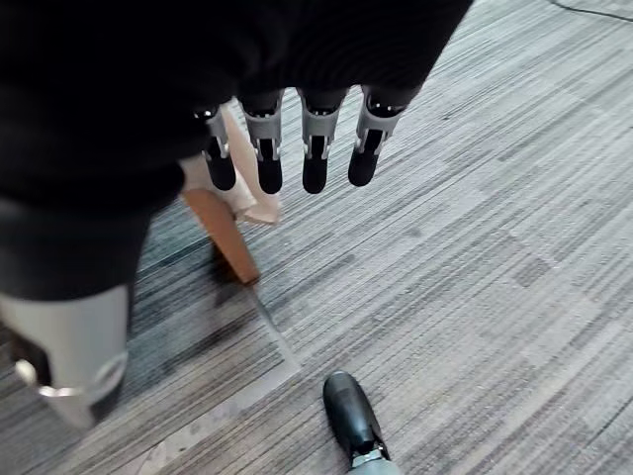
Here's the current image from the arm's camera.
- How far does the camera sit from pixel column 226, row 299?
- 66.1 cm.
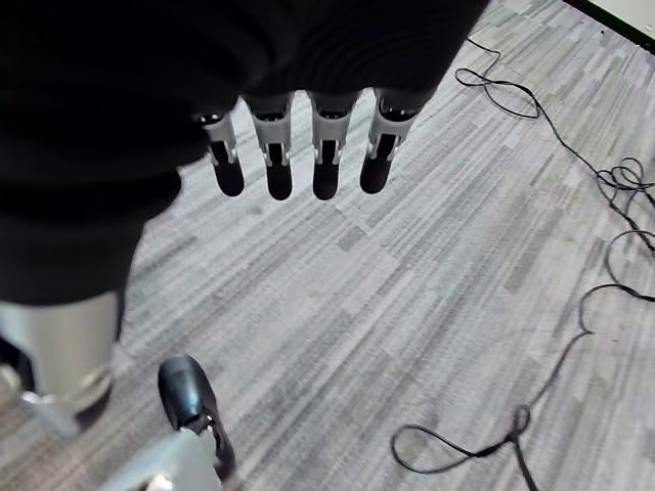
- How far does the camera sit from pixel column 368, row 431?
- 61.4 cm.
